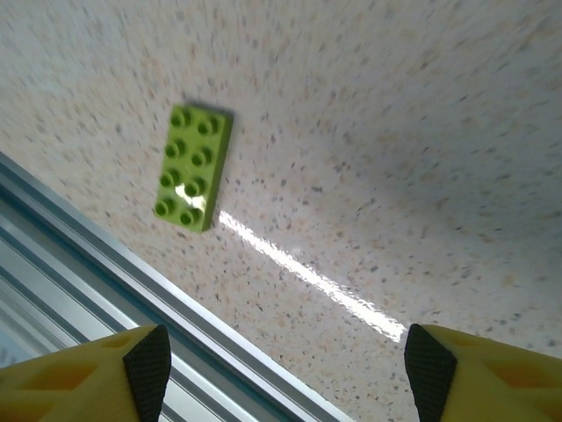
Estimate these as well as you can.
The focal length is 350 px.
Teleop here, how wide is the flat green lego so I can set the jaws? about 1.3 in
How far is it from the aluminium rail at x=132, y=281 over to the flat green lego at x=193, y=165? about 4.0 in
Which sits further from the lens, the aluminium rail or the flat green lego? the aluminium rail
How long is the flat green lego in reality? about 2.6 in
